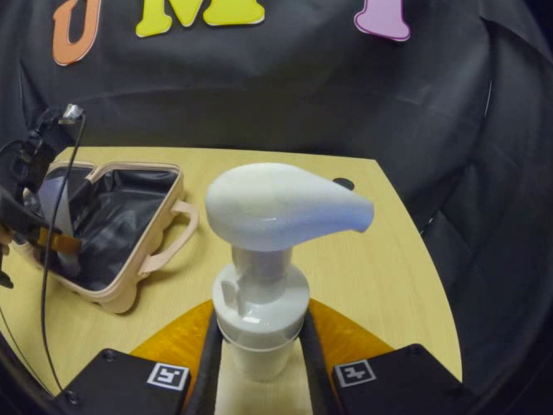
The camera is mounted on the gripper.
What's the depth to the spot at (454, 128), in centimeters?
61.2 centimeters.
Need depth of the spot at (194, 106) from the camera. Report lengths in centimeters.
62.0 centimeters.
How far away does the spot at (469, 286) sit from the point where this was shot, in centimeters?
75.7 centimeters.
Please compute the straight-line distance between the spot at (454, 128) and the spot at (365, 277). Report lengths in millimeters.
581 millimeters.
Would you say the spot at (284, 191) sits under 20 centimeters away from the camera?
Yes.
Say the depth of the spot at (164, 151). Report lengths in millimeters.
701 millimeters.
